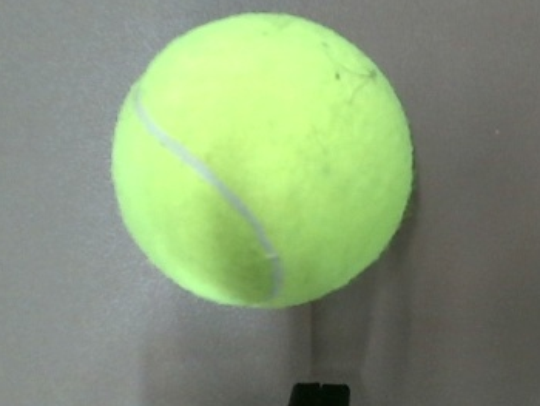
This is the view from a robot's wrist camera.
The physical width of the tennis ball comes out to 0.063 m.
